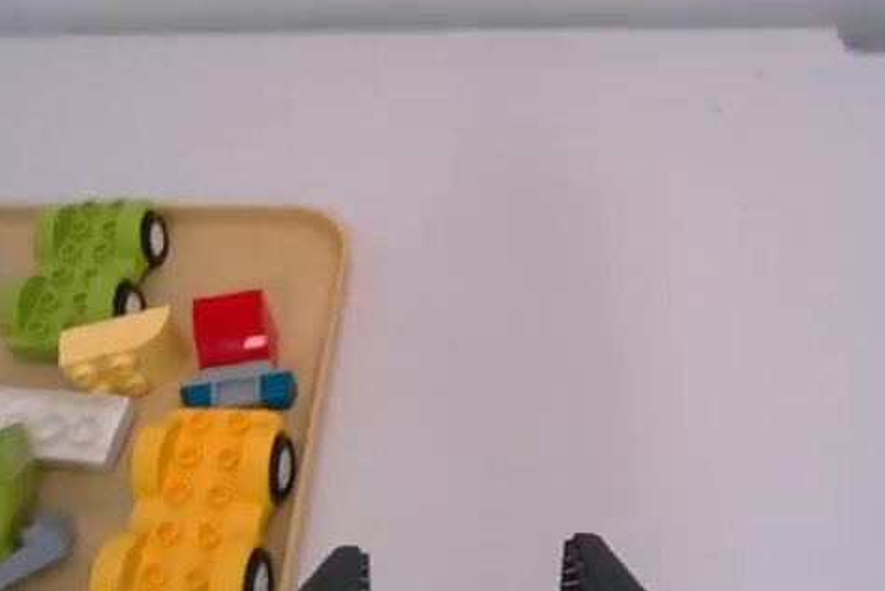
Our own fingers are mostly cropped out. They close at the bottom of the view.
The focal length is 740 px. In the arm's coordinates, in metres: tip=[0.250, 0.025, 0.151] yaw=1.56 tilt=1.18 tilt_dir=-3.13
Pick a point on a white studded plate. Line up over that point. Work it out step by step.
White studded plate: at (68, 424)
Where the gripper would land: below the picture
Offset right in the picture ≈ -0.180 m
Offset up in the picture ≈ 0.136 m
Picture right, in the arm's axes = (cos(yaw), sin(yaw)) = (cos(1.56), sin(1.56)) = (0.011, 1.000)
Picture up, in the arm's axes = (-sin(yaw), cos(yaw)) = (-1.000, 0.011)
Move = offset right × picture right + offset up × picture up = -0.180 × (0.011, 1.000) + 0.136 × (-1.000, 0.011) = (-0.138, -0.179) m
Target = tip + move = (0.250, 0.025) + (-0.138, -0.179) = (0.112, -0.154) m
Distance to move = √((-0.138)² + (-0.179)²) = 0.226 m
Already lined up (within 0.02 m)? 0.226 ≥ 0.02, so no
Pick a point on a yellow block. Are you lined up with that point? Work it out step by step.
Yellow block: at (111, 355)
Where the gripper would land: below the picture
Offset right in the picture ≈ -0.161 m
Offset up in the picture ≈ 0.159 m
Picture right, in the arm's axes = (cos(yaw), sin(yaw)) = (cos(1.56), sin(1.56)) = (0.011, 1.000)
Picture up, in the arm's axes = (-sin(yaw), cos(yaw)) = (-1.000, 0.011)
Move = offset right × picture right + offset up × picture up = -0.161 × (0.011, 1.000) + 0.159 × (-1.000, 0.011) = (-0.161, -0.159) m
Target = tip + move = (0.250, 0.025) + (-0.161, -0.159) = (0.089, -0.134) m
Distance to move = √((-0.161)² + (-0.159)²) = 0.226 m
Lined up (within 0.02 m)? 0.226 ≥ 0.02, so no
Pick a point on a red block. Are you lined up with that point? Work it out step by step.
Red block: at (231, 325)
Where the gripper would land: below the picture
Offset right in the picture ≈ -0.114 m
Offset up in the picture ≈ 0.180 m
Picture right, in the arm's axes = (cos(yaw), sin(yaw)) = (cos(1.56), sin(1.56)) = (0.011, 1.000)
Picture up, in the arm's axes = (-sin(yaw), cos(yaw)) = (-1.000, 0.011)
Move = offset right × picture right + offset up × picture up = -0.114 × (0.011, 1.000) + 0.180 × (-1.000, 0.011) = (-0.181, -0.112) m
Target = tip + move = (0.250, 0.025) + (-0.181, -0.112) = (0.069, -0.087) m
Distance to move = √((-0.181)² + (-0.112)²) = 0.213 m
Lined up (within 0.02 m)? 0.213 ≥ 0.02, so no
